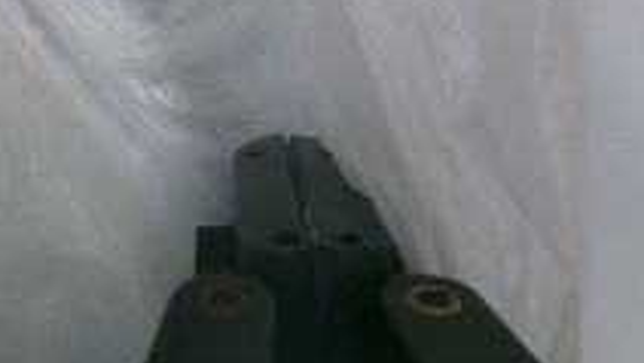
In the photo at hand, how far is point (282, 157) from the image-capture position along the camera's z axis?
0.362ft

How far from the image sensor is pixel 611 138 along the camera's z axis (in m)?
0.133

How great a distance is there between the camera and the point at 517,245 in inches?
5.10

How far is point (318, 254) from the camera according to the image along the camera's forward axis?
0.272 ft

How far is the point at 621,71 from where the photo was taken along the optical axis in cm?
13.8

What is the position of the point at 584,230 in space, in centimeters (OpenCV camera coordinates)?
(4.7, 0.9, 12.8)

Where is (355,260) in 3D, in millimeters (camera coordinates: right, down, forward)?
(4, 10, 83)

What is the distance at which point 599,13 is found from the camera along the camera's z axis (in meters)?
0.133

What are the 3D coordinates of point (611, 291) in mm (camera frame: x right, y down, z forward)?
(56, 21, 139)

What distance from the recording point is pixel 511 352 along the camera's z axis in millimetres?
67

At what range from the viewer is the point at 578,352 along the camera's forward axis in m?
0.127

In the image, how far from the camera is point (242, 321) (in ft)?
0.225
